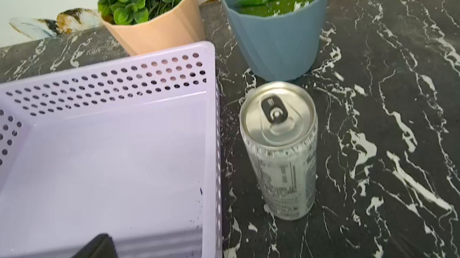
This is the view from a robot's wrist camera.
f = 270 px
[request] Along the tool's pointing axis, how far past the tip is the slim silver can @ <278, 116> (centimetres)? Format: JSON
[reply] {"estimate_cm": 10.5}
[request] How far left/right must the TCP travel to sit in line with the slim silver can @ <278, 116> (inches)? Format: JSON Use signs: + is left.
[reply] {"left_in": -0.8}
